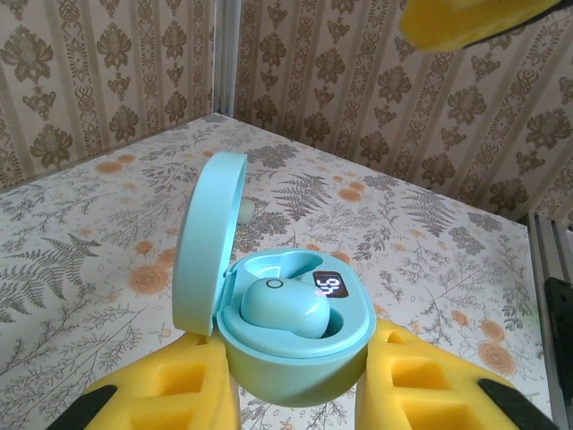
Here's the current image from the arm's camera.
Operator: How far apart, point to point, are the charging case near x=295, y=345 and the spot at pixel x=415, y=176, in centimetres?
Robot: Approximately 74.1 cm.
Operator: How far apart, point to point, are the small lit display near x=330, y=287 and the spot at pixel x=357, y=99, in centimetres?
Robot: Approximately 70.6 cm.
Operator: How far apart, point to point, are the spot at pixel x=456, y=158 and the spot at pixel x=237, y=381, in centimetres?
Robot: Approximately 72.4 cm.
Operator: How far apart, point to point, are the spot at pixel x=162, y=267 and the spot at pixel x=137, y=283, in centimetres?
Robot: Approximately 3.5 cm.
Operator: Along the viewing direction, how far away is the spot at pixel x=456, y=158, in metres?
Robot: That's 0.695 m.
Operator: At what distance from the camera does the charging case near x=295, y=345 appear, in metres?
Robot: It's roughly 0.071 m from the lens.
